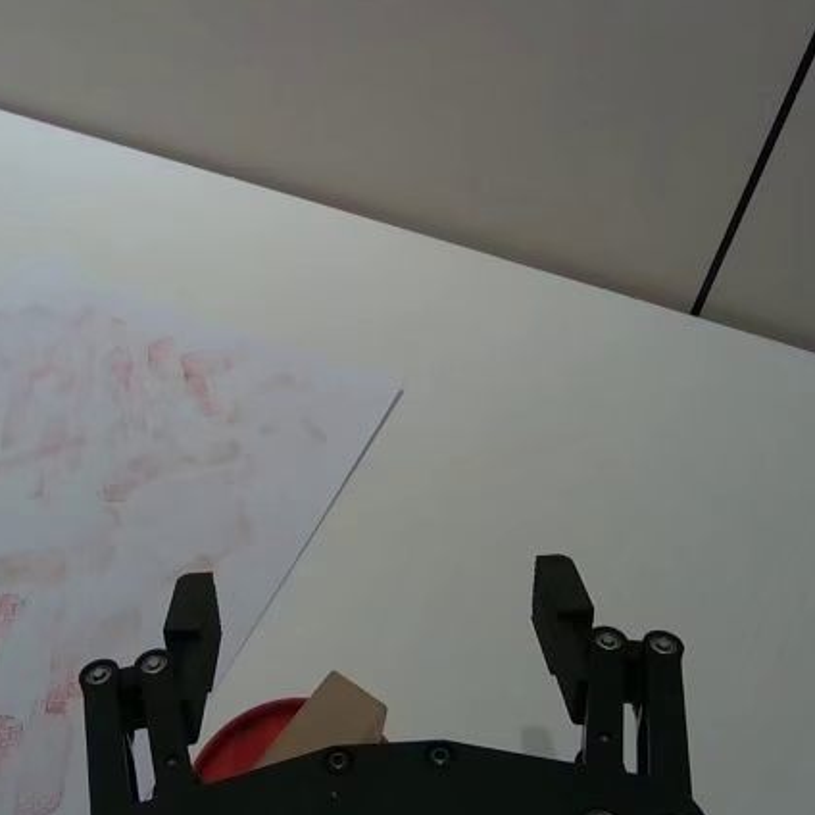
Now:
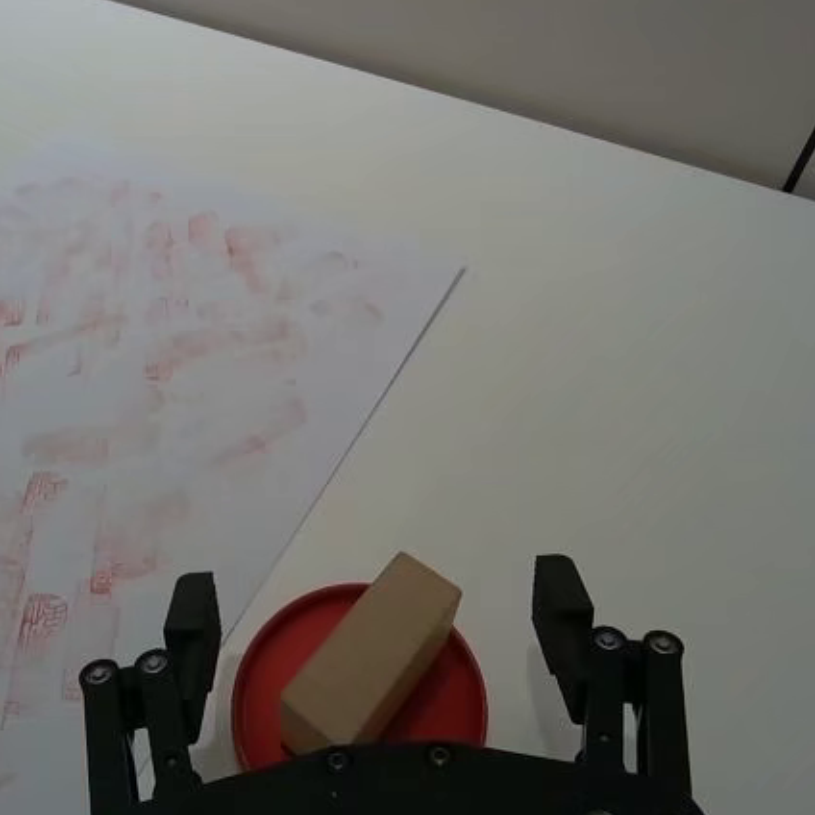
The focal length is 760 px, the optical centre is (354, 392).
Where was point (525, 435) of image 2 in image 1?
[455, 549]
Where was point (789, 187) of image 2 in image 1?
[696, 311]
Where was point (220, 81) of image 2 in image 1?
[180, 212]
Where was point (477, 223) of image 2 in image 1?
[414, 347]
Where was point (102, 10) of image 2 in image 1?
[72, 143]
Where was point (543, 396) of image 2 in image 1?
[472, 512]
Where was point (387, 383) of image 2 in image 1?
[329, 501]
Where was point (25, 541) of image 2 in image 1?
out of view
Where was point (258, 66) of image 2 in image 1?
[216, 197]
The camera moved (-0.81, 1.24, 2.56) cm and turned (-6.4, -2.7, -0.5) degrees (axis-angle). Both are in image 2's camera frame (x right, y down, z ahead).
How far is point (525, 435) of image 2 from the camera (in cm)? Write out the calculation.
Match in image 1: (455, 549)
Lens distortion: small
Corrected for the turn = (455, 549) rotated by (6.4, 2.7, 0.5) degrees = (489, 464)
Shift in x = 489 - 525 = -36 px
Pixels from centre = 489 - 354 = 135 px
Depth = (focal length × move right - pixels from centre × move ahead) / shift = (760 × (-0.81) - 135 × 2.56) / (-36) = (-615.6 - 345.6) / (-36) = -961.2 / (-36) = 26.7 cm
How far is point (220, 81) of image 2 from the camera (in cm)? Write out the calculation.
Match in image 1: (180, 212)
Lens distortion: small
Corrected for the turn = (180, 212) rotated by (6.4, 2.7, 0.5) degrees = (214, 120)
Shift in y = 120 - 81 = 39 px
Pixels from centre = 120 - 392 = -272 px
Depth = (focal length × move down - pixels from centre × move ahead) / shift = (760 × 1.24 - (-272) × 2.56) / 39 = (942.4 - (-696.32)) / 39 = 1638.72 / 39 = 42.0 cm
